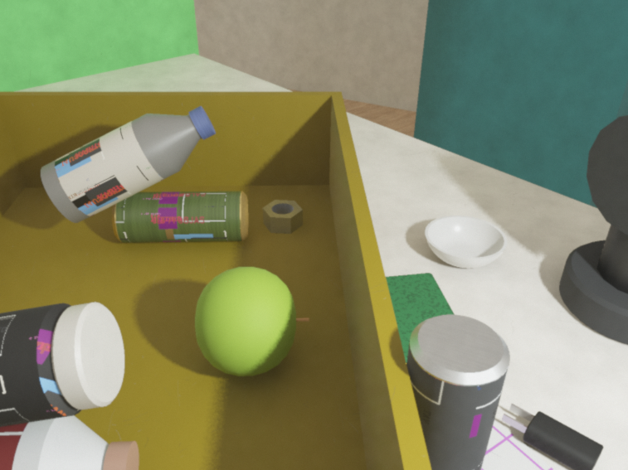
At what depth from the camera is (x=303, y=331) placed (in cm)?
50.9

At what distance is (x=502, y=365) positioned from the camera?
0.299 metres

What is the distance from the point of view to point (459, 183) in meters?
0.754

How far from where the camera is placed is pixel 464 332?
31.6 centimetres

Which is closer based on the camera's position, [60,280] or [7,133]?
[60,280]

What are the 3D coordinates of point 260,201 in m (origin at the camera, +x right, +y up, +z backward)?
(-0.064, 0.041, -0.703)

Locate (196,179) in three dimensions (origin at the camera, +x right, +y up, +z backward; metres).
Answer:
(-0.146, 0.069, -0.728)

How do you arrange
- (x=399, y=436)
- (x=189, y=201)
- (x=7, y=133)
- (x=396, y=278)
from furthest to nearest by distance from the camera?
(x=7, y=133), (x=189, y=201), (x=396, y=278), (x=399, y=436)

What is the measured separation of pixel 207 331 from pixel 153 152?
0.206 m

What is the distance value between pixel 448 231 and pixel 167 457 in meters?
0.372

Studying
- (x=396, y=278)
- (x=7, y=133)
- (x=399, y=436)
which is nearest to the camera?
(x=399, y=436)

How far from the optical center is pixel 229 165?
0.719 metres

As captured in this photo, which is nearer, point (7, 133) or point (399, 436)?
point (399, 436)

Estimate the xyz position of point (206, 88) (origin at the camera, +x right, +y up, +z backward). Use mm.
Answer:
(-192, 264, -1054)

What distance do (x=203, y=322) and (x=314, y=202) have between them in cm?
30.4

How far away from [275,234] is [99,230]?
19.3cm

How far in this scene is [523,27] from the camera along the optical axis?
1.409 metres

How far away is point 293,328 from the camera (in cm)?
44.2

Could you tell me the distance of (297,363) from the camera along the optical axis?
0.477 meters

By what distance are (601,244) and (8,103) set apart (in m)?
0.655

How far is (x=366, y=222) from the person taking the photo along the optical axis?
439mm

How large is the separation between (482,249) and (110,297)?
0.376 metres
